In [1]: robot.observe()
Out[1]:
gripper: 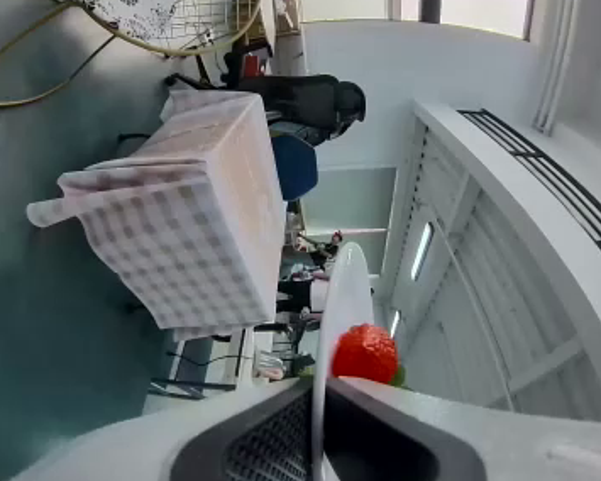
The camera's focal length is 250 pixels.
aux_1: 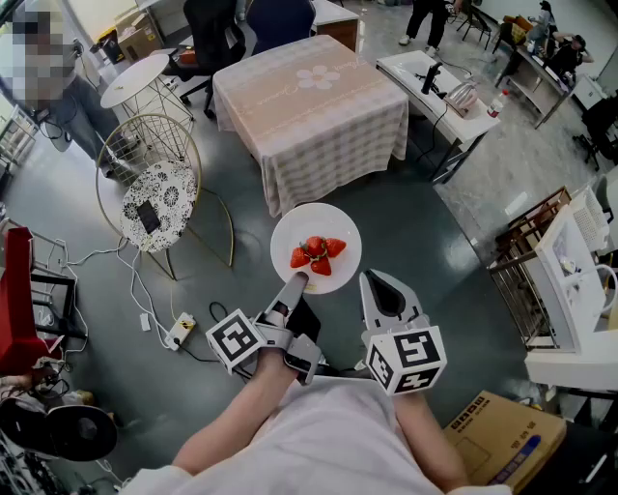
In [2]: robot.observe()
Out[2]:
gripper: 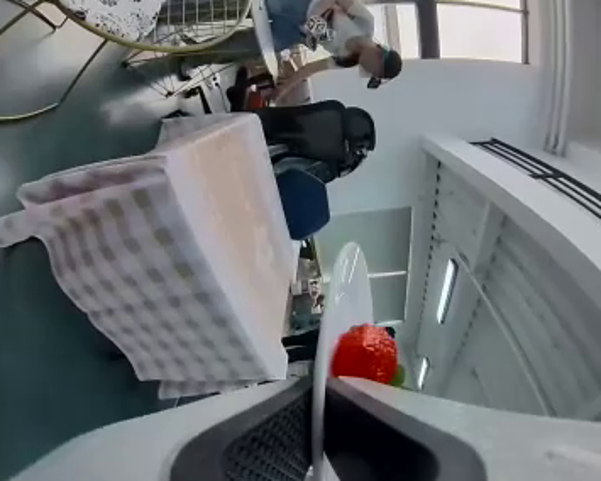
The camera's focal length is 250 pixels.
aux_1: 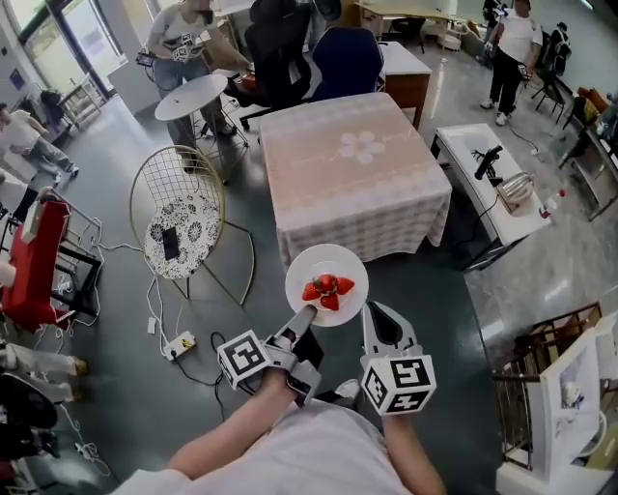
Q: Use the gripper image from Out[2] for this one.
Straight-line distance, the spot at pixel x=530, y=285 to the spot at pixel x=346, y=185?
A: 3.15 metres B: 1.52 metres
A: A
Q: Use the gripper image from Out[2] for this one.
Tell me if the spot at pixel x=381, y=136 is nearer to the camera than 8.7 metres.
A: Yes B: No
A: A
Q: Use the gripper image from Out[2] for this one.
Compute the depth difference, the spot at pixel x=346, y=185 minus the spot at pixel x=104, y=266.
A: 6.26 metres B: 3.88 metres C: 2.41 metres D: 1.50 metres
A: B
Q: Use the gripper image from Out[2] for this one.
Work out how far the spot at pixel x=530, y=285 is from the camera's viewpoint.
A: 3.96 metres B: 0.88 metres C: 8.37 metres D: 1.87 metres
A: D
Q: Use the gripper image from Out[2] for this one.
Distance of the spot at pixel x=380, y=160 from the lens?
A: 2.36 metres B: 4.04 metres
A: B
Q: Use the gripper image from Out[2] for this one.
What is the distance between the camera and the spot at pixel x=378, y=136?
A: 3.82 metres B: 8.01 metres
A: A
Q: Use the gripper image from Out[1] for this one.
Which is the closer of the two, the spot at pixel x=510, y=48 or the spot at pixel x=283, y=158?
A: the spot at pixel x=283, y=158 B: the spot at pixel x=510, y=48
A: A
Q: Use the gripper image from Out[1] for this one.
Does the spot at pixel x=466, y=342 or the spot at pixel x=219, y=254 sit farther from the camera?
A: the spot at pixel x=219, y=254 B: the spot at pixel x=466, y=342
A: B
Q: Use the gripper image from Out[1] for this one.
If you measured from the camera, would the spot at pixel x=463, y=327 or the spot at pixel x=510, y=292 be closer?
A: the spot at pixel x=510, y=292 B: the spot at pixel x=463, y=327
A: A
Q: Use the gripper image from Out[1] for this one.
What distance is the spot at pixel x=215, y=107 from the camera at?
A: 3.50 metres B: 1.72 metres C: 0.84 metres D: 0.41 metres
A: C
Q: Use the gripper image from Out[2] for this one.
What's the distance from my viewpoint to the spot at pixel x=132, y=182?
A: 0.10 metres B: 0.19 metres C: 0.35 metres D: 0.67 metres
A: C
